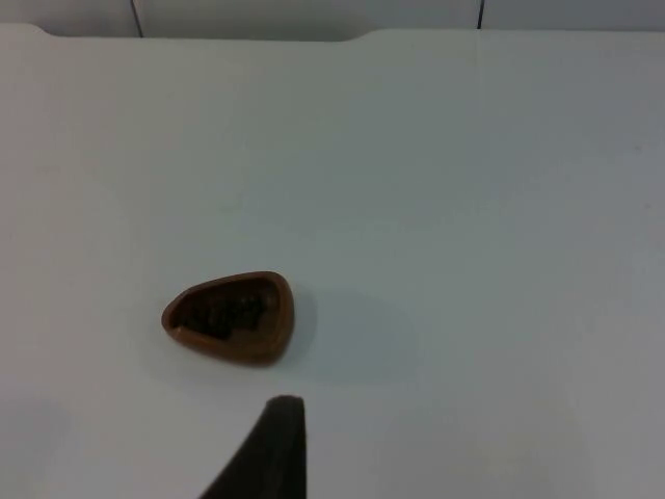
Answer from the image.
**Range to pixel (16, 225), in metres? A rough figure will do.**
About 0.55 m.

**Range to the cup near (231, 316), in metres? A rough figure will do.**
About 0.47 m.

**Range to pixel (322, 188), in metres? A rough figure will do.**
About 0.57 m.

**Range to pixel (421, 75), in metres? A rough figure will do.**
About 0.67 m.

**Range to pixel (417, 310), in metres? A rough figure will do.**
About 0.48 m.

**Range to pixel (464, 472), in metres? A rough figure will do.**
About 0.40 m.

